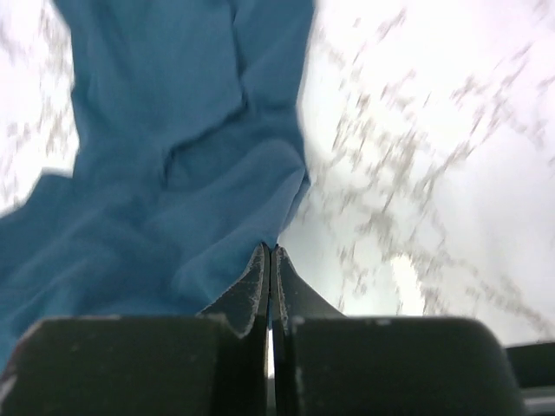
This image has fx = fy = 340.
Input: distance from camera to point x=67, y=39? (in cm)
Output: It's about 40.3 centimeters away.
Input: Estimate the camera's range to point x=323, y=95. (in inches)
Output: I'd say 12.7 inches.
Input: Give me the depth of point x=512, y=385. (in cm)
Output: Close to 3.0 centimeters.
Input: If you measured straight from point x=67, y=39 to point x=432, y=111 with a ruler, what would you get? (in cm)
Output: The distance is about 42.0 centimeters.
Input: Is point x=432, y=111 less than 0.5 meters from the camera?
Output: yes
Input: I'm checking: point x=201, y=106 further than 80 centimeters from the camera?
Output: no
